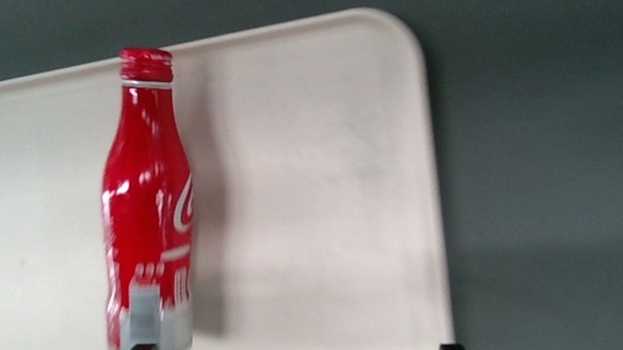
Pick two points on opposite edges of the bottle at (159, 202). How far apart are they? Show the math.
Physical size ≈ 5.1 cm
Edges: (102, 202), (191, 202)
Size in pixels = 191 - 102 = 89 px
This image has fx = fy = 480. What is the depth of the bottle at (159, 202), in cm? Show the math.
Distance from the camera = focal length * physical size / size in pixels = 480 * 5.1 / 89 = 27.5 cm
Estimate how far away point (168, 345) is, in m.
0.296
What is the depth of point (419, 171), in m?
0.281
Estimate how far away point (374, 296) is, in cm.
29.8
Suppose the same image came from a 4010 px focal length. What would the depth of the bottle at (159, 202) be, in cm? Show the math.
Distance from the camera = focal length * physical size / size in pixels = 4010 * 5.1 / 89 = 229.8 cm
